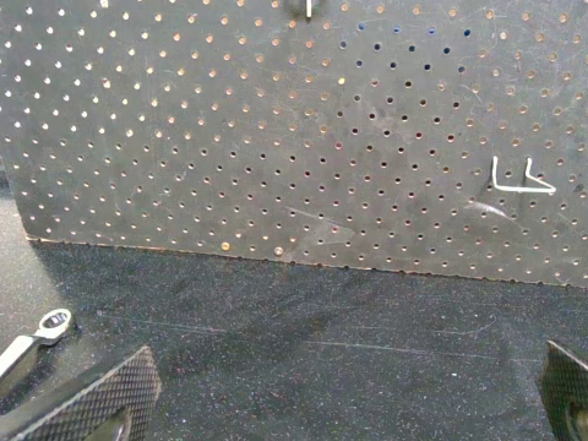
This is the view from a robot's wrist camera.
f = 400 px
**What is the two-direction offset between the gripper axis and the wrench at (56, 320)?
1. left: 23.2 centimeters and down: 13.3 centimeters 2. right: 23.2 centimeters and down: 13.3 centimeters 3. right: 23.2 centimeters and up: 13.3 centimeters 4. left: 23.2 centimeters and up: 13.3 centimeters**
1.

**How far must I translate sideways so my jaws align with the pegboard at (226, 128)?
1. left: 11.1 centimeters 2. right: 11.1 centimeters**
1.

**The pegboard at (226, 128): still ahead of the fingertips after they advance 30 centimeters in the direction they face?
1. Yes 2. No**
2.

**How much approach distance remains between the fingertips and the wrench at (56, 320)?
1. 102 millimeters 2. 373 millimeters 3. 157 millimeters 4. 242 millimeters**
3.

